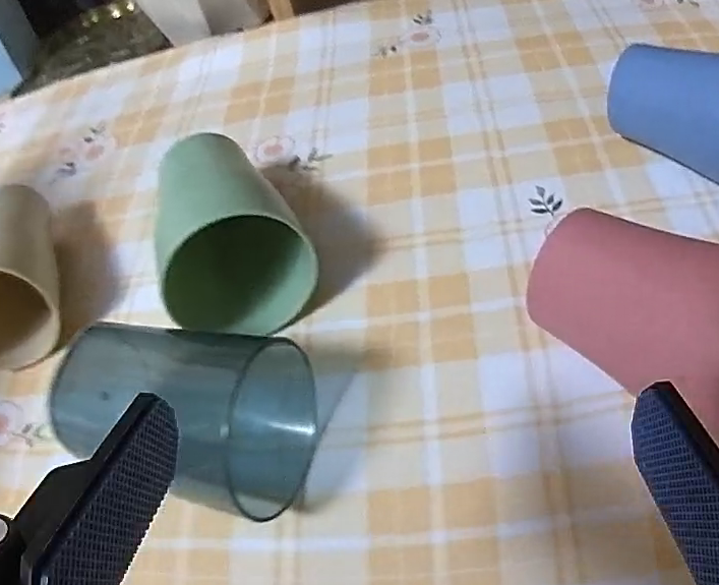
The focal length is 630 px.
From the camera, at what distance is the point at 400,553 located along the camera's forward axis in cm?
22.4

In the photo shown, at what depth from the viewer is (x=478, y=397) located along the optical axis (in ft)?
0.845

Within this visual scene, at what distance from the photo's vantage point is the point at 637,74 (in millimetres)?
287

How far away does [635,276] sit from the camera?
0.678 ft

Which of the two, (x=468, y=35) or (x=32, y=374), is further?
(x=468, y=35)

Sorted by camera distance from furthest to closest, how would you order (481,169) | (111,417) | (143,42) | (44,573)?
(143,42) → (481,169) → (111,417) → (44,573)

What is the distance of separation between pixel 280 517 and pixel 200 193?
14.3 cm

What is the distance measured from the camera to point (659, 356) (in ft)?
0.648

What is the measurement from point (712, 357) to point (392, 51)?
0.341m

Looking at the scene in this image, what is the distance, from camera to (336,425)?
0.868ft

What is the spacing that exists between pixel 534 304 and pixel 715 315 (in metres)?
0.077

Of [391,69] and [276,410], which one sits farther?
[391,69]

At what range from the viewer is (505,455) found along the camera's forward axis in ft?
0.782

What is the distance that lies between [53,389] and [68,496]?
0.559ft

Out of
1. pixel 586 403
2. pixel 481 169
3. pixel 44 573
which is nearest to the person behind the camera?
pixel 44 573

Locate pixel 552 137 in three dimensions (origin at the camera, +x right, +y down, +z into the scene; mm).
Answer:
(111, -88, 343)

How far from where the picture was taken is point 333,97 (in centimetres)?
41.6

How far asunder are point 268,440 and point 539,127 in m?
0.236

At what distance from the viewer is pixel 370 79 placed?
0.420 meters

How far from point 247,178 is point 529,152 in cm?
16.0

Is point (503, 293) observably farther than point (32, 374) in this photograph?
No

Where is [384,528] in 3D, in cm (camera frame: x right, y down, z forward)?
(0.9, 9.2, 23.2)

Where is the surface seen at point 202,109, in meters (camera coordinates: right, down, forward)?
(-0.119, -0.135, 0.447)
